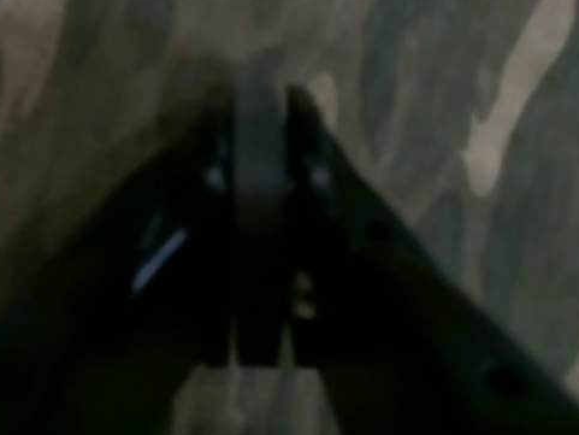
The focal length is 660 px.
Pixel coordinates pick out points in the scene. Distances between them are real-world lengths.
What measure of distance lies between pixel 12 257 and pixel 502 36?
0.09 m

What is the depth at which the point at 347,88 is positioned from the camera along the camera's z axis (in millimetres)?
115

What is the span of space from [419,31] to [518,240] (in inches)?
1.67

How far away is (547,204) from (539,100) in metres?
0.02

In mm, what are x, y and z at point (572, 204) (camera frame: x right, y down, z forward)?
(53, -3, 127)

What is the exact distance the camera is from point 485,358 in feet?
0.22

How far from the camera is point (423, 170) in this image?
11.8 cm

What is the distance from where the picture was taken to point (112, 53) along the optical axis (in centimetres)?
10.5

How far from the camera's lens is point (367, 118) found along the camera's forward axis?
0.380 ft

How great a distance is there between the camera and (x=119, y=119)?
0.346 ft

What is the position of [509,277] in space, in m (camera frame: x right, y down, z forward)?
(0.040, 0.011, 0.124)

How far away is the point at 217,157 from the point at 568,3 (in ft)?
0.26

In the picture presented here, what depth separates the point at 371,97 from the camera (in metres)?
0.12

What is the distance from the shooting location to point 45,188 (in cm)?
10.2

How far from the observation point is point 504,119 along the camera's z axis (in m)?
0.12

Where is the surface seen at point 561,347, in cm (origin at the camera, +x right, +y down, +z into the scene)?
(5.0, 2.4, 12.7)

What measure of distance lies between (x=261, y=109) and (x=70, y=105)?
3.1 cm
